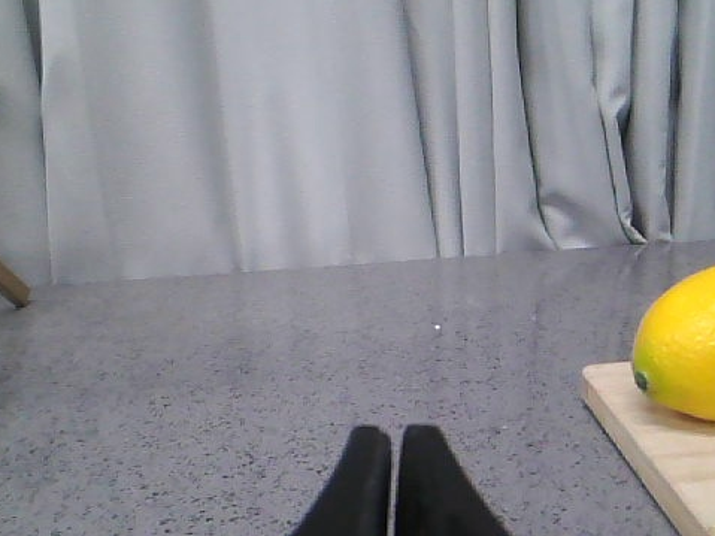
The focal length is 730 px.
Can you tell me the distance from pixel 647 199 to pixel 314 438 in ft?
1.548

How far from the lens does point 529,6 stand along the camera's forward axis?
2.194ft

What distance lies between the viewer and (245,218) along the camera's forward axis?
0.732 metres

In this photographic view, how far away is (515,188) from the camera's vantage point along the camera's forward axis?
27.89 inches

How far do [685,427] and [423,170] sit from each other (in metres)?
0.437

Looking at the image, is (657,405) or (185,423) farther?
(185,423)

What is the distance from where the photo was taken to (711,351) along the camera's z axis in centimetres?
30.2

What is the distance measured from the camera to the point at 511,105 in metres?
0.683

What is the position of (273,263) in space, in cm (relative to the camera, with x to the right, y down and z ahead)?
(-8.3, -0.4, 74.0)

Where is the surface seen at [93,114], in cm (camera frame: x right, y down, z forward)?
(-24.0, -14.0, 68.9)

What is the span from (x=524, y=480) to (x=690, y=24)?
520 millimetres

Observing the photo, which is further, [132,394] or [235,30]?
[235,30]

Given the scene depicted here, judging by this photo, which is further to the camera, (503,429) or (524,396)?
(524,396)

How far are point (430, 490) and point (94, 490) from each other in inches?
11.94

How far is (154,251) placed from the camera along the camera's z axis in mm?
730

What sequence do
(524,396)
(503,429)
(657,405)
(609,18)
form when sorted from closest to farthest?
1. (657,405)
2. (503,429)
3. (524,396)
4. (609,18)

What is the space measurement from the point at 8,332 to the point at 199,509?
1.138ft

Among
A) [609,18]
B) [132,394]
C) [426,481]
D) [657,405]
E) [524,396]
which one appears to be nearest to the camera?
[426,481]

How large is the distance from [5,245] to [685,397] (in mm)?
638

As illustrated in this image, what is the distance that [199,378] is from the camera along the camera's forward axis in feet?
1.568

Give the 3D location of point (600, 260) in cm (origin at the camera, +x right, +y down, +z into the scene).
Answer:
(22.6, -0.7, 67.5)

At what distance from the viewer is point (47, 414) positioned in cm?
44.4

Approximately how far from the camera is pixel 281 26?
684 mm
